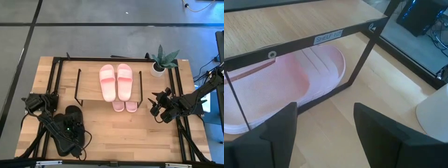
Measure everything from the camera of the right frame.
Q: Depth of the potted plant seen at (446,111) from the viewer in mm? No need to be exact.
A: Approx. 234 millimetres
Q: Looking at the gripper, is the potted plant seen at (446,111) off to its left or its right?
A: Right
Q: Which one, up or down in the camera frame, makes the tool point straight at the potted plant seen at (446,111)?
A: Down
